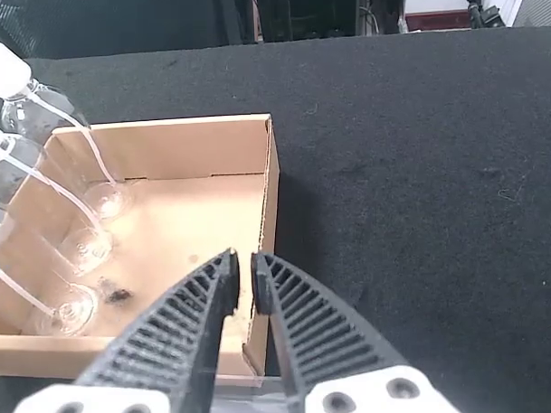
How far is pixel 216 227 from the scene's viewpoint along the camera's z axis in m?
0.269

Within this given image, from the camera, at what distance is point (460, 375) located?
19.9cm

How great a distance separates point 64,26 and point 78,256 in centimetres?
62.4

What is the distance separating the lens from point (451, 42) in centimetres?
35.5

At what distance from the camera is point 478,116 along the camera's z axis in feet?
0.978

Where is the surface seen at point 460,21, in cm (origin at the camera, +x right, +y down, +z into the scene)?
(62.9, -63.0, 139.5)

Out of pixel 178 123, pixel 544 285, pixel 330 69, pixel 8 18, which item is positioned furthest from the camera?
pixel 8 18

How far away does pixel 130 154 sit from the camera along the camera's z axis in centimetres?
28.8

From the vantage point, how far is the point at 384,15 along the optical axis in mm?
1624

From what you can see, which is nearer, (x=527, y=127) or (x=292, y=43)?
(x=527, y=127)

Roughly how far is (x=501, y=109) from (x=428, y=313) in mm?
171

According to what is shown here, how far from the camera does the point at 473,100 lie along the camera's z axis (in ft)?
1.012

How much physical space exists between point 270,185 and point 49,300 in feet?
0.498

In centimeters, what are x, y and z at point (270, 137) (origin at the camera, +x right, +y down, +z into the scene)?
(-0.3, -4.2, 25.3)

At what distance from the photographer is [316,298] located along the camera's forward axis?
0.108 meters

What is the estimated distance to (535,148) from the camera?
27.3 centimetres

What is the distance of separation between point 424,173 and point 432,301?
9.1 centimetres

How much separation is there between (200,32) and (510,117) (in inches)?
23.45

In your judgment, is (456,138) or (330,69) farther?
(330,69)

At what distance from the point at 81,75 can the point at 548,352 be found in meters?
0.442

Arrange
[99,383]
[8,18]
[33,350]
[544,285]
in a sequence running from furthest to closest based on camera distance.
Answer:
[8,18] → [544,285] → [33,350] → [99,383]

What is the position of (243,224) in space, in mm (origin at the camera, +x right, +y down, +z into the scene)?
(-21, 12, 267)
